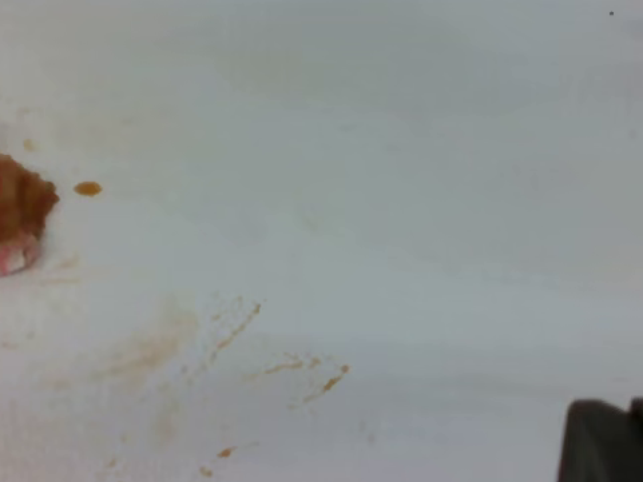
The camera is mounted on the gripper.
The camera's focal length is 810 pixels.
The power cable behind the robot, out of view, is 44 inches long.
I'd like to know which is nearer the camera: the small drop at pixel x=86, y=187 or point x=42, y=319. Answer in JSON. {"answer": "point x=42, y=319"}
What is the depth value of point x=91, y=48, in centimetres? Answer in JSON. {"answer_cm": 49.6}
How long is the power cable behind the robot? The power cable is 44 inches long.
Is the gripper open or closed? Can't tell from this view
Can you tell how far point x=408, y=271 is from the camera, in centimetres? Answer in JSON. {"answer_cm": 36.5}
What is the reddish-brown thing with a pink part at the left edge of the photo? It's a lumpy reddish-brown thing with a pinkish part, cut off by the edge of the photo, and I can't tell exactly what it is.
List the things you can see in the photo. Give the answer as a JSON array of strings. ["white surface", "brown smears and spots", "lumpy reddish-brown and pink object", "dark gripper tip"]
